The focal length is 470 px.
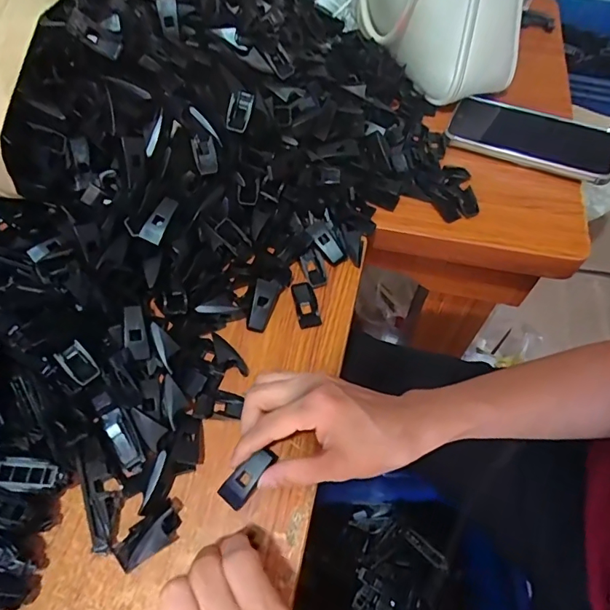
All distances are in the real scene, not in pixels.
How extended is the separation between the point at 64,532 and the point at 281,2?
51.9cm

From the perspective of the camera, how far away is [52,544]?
0.303 m

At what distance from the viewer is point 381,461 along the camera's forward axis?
29.6 centimetres

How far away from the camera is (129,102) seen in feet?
1.219

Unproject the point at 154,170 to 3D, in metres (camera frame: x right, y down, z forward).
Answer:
(-0.124, -0.111, 0.387)

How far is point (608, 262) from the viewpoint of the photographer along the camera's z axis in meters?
1.215

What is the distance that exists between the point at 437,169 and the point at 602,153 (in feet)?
0.664

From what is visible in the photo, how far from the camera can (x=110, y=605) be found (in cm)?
28.6

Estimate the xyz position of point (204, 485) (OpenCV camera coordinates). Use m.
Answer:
(-0.069, 0.125, 0.324)

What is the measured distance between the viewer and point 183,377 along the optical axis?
348 millimetres

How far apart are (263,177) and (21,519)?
30.0 centimetres

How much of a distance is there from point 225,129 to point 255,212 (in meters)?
0.073

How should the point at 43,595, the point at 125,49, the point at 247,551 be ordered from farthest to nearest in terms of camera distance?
the point at 125,49 → the point at 43,595 → the point at 247,551

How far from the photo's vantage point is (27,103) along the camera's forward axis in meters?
0.356

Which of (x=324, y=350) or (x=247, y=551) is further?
(x=324, y=350)

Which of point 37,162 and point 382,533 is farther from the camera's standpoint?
point 382,533

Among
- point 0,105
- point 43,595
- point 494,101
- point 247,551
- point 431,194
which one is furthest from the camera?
point 494,101

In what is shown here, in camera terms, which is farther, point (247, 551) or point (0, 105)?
point (0, 105)

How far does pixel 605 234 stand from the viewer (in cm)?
117.7

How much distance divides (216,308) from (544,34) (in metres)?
0.579

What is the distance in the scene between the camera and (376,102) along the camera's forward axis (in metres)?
0.495

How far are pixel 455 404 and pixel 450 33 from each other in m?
0.406

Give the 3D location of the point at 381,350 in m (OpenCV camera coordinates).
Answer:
(0.096, 0.057, 0.588)
